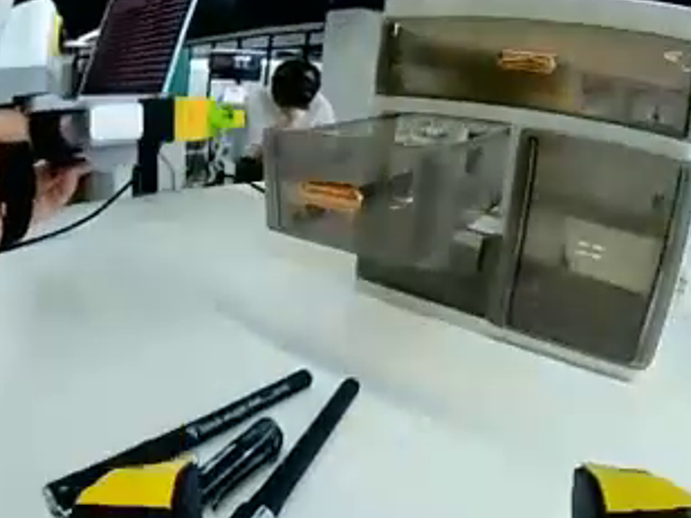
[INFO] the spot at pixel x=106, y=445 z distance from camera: 0.171 metres
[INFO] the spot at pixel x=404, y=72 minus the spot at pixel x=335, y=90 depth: -5.563 metres
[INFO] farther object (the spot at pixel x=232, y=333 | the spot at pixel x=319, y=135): the spot at pixel x=232, y=333
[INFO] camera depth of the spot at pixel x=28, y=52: 0.201 metres
